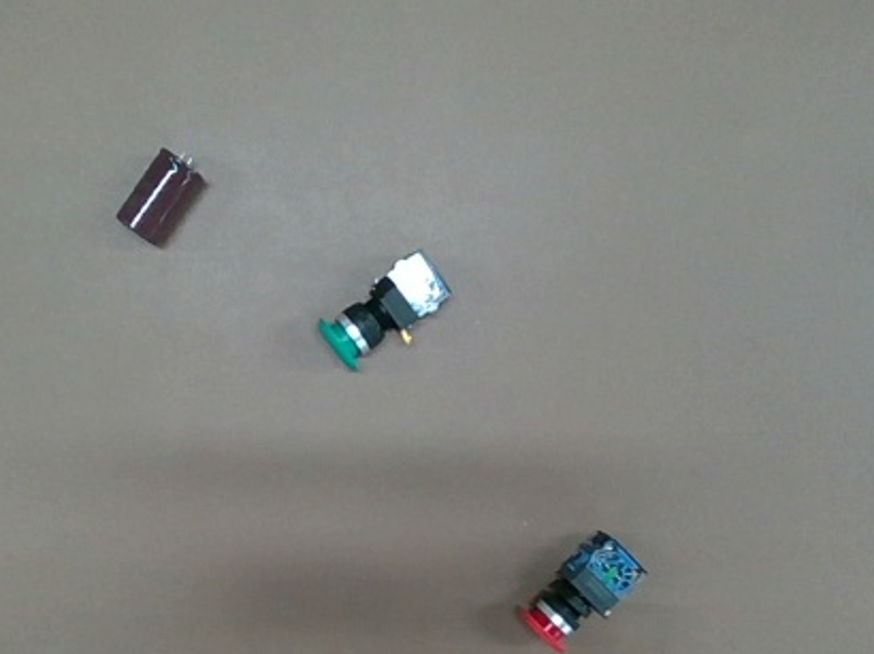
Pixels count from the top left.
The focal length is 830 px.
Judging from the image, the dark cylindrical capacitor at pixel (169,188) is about 2 inches long.
